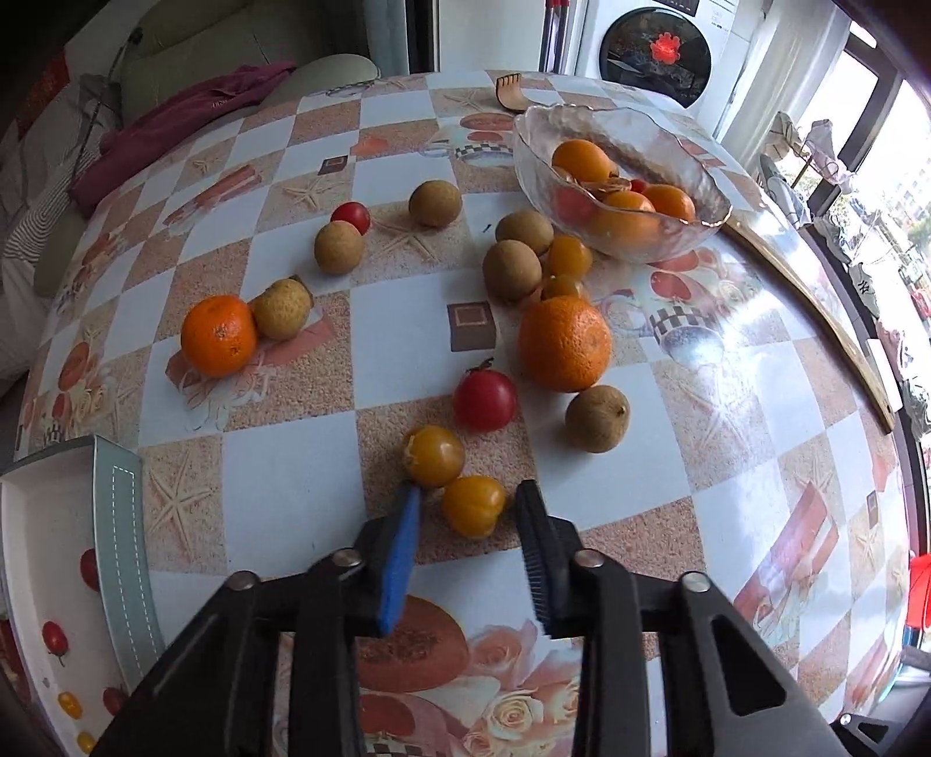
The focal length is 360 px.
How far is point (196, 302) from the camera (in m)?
0.16
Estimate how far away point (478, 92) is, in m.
0.26
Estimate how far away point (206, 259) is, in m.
0.17
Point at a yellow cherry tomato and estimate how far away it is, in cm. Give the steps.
Pixel: (473, 500)
Edges: (458, 533), (485, 475)
Size in the image = √((485 − 458)² + (533 − 475)²) = 64 px
Real size ≈ 2.1 cm
Distance = focal length × real size ÷ size in the image = 360 × 2.1 ÷ 64 = 11.8 cm
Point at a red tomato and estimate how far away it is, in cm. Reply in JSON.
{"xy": [354, 213], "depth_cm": 16.2}
